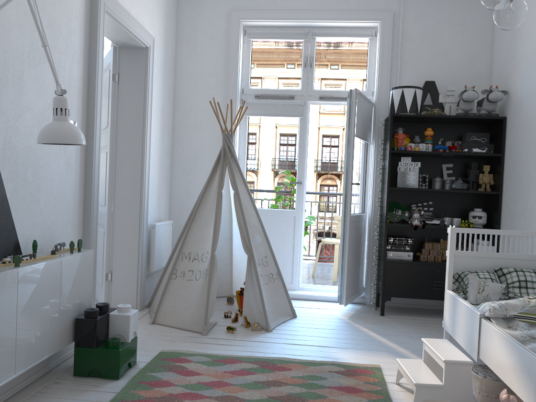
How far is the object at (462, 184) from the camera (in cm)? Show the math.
Endpoints: (443, 183), (477, 184)
Real span ≈ 28.9 cm
Span in pixels = √((477 - 443)² + (184 - 183)²) = 34 px
Focal length ≈ 460 px
Distance = focal length · real span / span in pixels = 460 · 28.9 / 34 = 391.0 cm
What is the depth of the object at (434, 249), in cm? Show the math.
Endpoints: (416, 253), (446, 253)
Real span ≈ 25.9 cm
Span in pixels = 446 - 416 = 30 px
Distance = focal length · real span / span in pixels = 460 · 25.9 / 30 = 397.1 cm
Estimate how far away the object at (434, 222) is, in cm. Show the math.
Endpoints: (423, 220), (448, 223)
Real span ≈ 21.4 cm
Span in pixels = √((448 - 423)² + (223 - 220)²) = 25 px
Distance = focal length · real span / span in pixels = 460 · 21.4 / 25 = 393.8 cm
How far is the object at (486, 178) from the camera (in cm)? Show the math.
Endpoints: (487, 165), (486, 191)
Real span ≈ 21.9 cm
Span in pixels = √((487 - 486)² + (191 - 165)²) = 26 px
Distance = focal length · real span / span in pixels = 460 · 21.9 / 26 = 387.5 cm
